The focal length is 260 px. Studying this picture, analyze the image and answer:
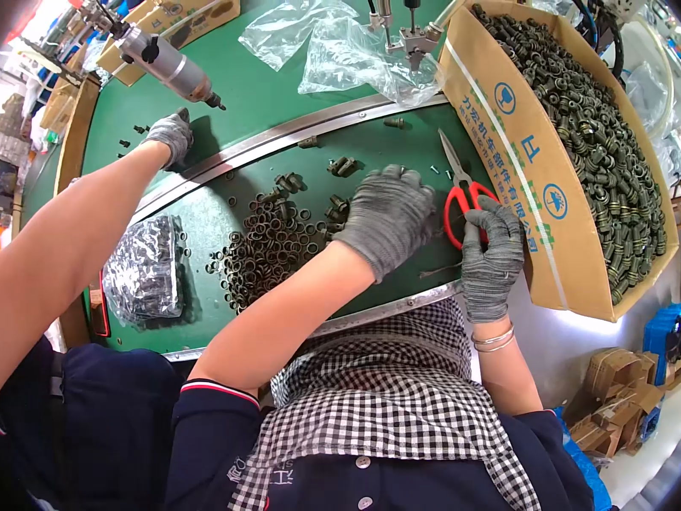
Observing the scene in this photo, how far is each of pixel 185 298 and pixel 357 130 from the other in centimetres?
36.5

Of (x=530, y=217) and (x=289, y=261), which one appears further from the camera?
(x=289, y=261)

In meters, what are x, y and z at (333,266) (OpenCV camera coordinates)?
(-0.006, 0.010, 0.245)

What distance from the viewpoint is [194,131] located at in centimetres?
38.5

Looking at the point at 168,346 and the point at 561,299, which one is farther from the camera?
the point at 168,346

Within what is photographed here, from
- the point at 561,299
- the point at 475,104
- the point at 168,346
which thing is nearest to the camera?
the point at 561,299

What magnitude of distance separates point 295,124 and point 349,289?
257mm

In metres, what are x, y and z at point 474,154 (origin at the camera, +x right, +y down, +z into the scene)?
(0.194, -0.145, 0.324)

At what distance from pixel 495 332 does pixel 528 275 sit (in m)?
0.094

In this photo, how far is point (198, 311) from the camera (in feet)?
1.169

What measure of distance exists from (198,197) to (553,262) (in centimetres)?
49.6

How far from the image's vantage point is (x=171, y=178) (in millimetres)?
377

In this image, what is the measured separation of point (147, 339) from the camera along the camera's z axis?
36.8 cm

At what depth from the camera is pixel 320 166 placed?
349 mm

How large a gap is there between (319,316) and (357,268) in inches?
2.38

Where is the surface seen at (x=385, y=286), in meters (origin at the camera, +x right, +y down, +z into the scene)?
(0.061, 0.042, 0.347)

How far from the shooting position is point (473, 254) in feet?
0.904

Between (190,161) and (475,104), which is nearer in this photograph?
(475,104)

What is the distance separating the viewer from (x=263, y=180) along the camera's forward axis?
0.356m

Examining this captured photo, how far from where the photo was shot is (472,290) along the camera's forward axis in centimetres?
26.9

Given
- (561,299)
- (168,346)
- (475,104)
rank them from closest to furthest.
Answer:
1. (561,299)
2. (475,104)
3. (168,346)

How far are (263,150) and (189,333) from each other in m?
0.306

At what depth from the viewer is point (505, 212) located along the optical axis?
25.7 cm
